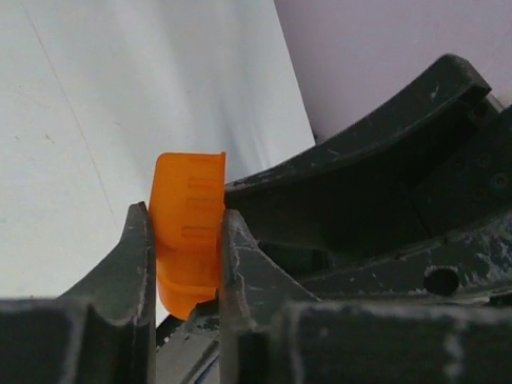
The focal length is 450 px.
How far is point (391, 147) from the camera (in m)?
0.168
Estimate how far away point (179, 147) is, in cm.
45.0
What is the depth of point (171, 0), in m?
0.473
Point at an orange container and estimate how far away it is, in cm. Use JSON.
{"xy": [186, 207], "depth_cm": 13.5}
